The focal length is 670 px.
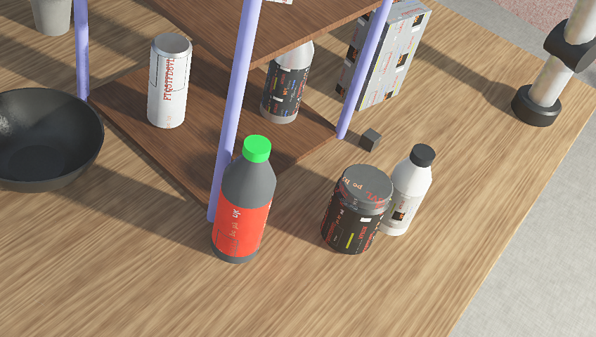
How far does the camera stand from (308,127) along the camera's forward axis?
101.6 cm

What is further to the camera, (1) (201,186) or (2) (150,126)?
(2) (150,126)

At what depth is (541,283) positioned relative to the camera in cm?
210.2

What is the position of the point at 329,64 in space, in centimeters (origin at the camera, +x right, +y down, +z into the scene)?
(5.5, -18.0, 115.4)

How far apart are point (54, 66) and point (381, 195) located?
1.773 ft

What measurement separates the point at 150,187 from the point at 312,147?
0.804ft

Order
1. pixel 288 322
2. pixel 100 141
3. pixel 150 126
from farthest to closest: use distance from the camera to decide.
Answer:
pixel 150 126, pixel 100 141, pixel 288 322

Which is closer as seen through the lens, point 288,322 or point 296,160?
point 288,322

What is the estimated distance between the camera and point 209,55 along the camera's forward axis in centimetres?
108.6

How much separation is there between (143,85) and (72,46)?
0.472 ft

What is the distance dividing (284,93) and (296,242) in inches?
8.87

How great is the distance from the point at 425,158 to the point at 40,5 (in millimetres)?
620

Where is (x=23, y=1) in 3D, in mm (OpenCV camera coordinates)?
(-450, -274, 1098)

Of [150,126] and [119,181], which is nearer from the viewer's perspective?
[119,181]

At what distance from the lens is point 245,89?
3.432 ft

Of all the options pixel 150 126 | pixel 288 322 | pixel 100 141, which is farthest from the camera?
pixel 150 126

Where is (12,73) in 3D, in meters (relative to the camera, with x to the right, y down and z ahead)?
(-0.418, -0.139, 0.979)

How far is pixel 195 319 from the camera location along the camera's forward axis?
2.518 ft

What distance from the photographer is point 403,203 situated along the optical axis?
868 millimetres

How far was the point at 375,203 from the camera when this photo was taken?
80.2 centimetres

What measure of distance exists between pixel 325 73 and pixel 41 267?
56.9cm

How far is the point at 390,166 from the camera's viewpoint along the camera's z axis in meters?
1.01

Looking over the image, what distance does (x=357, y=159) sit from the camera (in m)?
1.01
